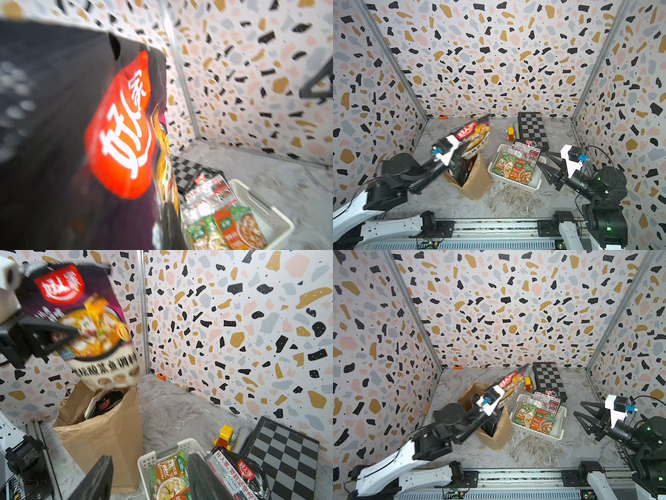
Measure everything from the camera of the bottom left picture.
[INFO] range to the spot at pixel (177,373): 975 mm
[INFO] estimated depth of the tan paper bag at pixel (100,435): 353 mm
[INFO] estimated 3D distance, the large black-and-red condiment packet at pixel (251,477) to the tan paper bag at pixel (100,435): 375 mm
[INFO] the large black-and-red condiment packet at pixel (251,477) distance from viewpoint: 393 mm
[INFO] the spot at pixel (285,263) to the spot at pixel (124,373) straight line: 600 mm
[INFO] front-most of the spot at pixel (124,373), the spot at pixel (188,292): the spot at pixel (124,373)
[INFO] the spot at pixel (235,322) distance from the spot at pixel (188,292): 262 mm
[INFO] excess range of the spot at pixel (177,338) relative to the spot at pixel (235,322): 221 mm
